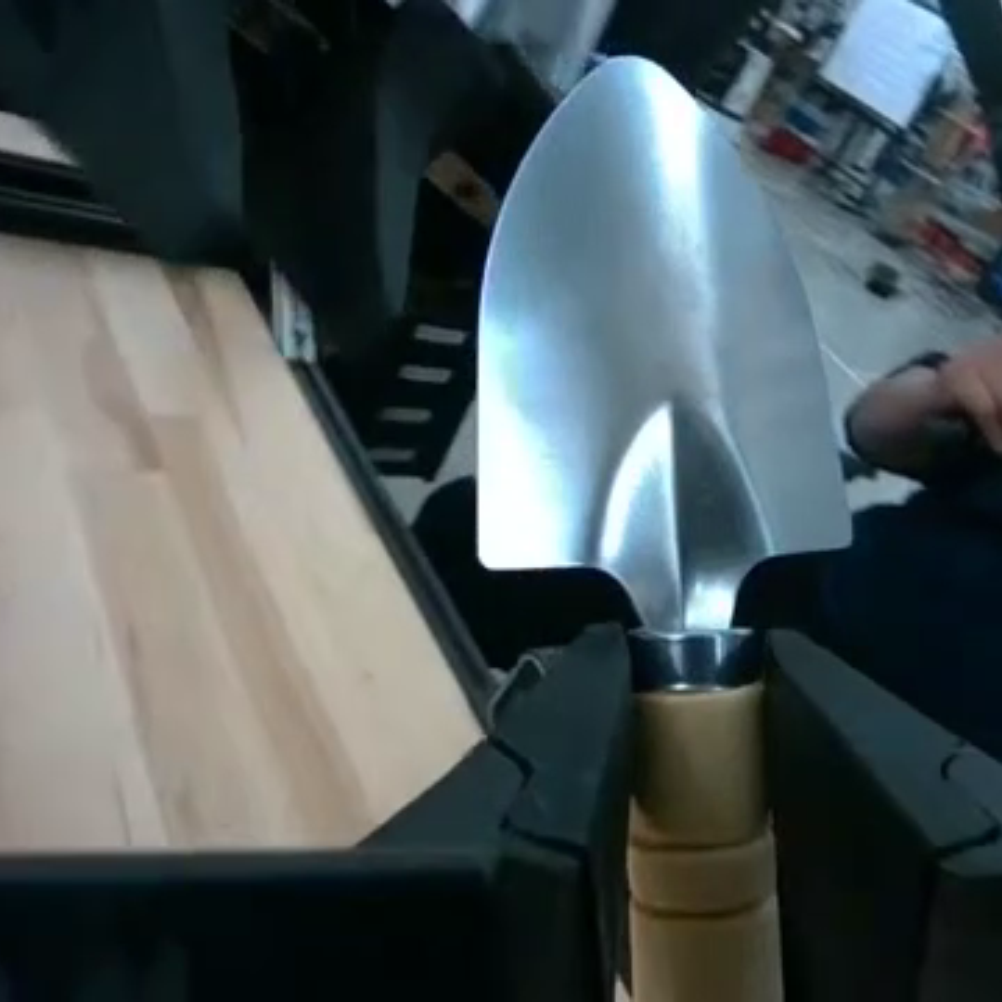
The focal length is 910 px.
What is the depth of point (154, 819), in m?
0.318
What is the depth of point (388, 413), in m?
0.813
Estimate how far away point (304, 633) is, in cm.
41.8
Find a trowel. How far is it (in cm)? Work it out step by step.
Position in the image: (658, 463)
Edge pixels: (480, 530), (850, 530)
Size in pixels = 850 - 480 = 370 px
Actual size ≈ 4.7 cm
Depth = focal length × actual size / size in pixels = 910 × 4.7 / 370 = 11.6 cm
